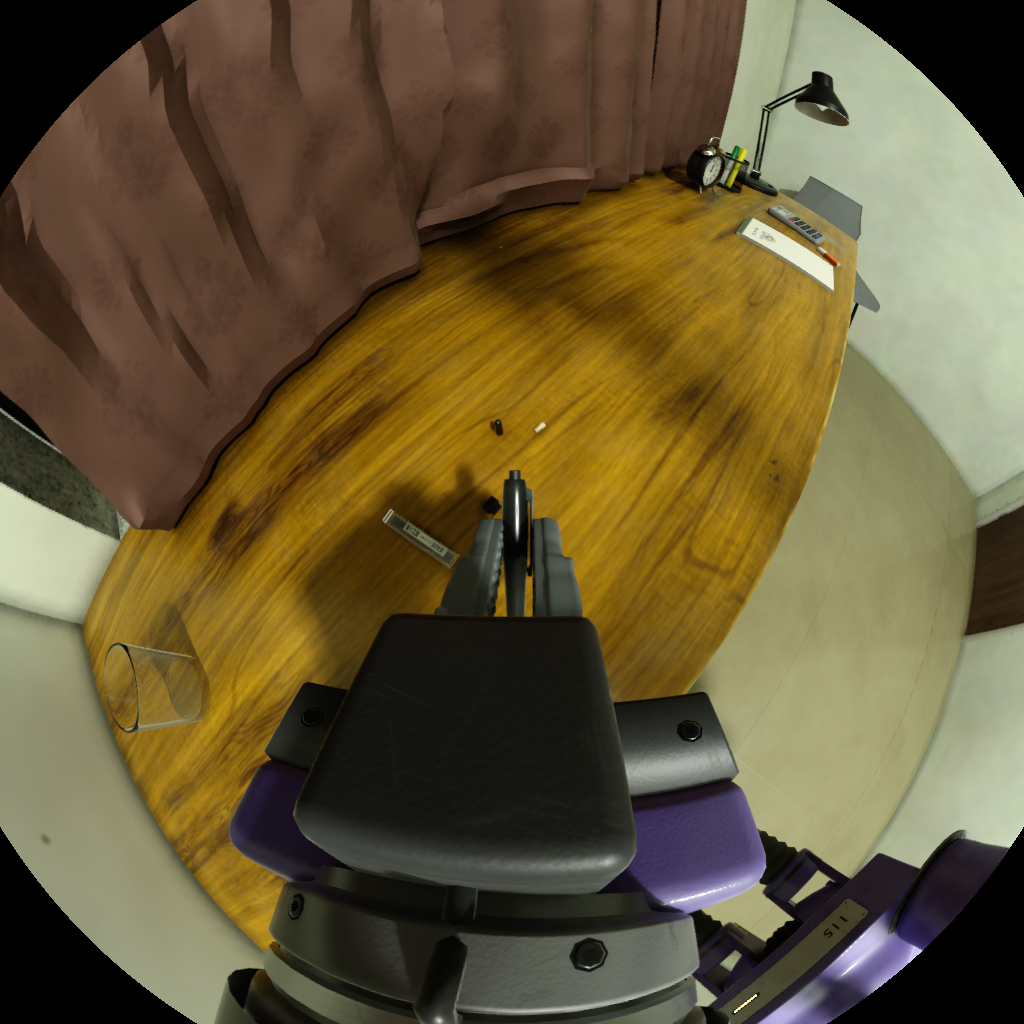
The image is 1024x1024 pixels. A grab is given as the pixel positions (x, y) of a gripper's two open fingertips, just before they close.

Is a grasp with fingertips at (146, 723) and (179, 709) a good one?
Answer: Yes

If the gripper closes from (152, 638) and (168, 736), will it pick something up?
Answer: Yes

